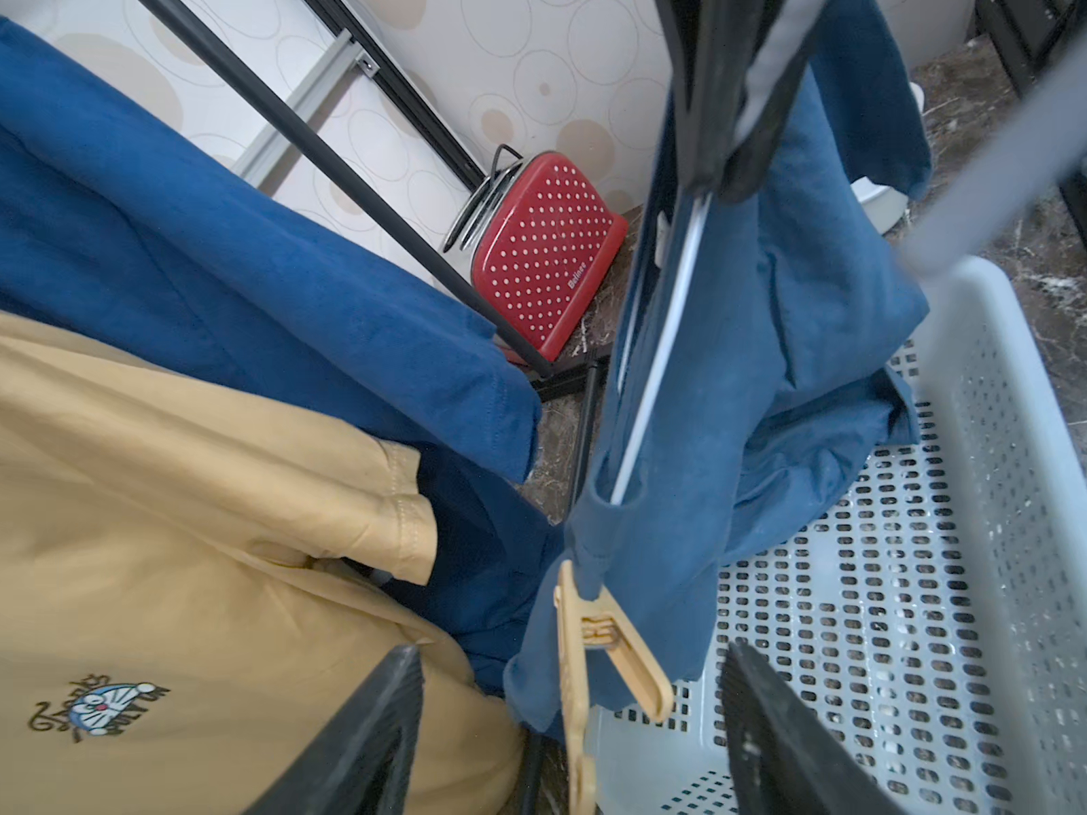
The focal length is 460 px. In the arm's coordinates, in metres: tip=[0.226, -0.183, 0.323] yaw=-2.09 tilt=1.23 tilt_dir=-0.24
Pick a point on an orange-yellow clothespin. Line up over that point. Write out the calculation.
Orange-yellow clothespin: at (594, 623)
Spot straight below the gripper: (678, 692)
Gap right in the image ~ -0.027 m
Gap up in the image ~ 0.020 m
Image right, in the arm's axes = (cos(yaw), sin(yaw)) = (cos(-2.09), sin(-2.09)) = (-0.496, -0.868)
Image up, in the arm's axes = (-sin(yaw), cos(yaw)) = (0.868, -0.496)
Move = gap right * image right + gap up * image up = -0.027 * (-0.496, -0.868) + 0.020 * (0.868, -0.496) = (0.031, 0.014) m
Target = tip + move = (0.226, -0.183) + (0.031, 0.014) = (0.257, -0.169) m
Length of the move = sqrt(0.031**2 + 0.014**2) = 0.034 m
Lined up before the move (within 0.02 m)? 0.034 >= 0.02, so no
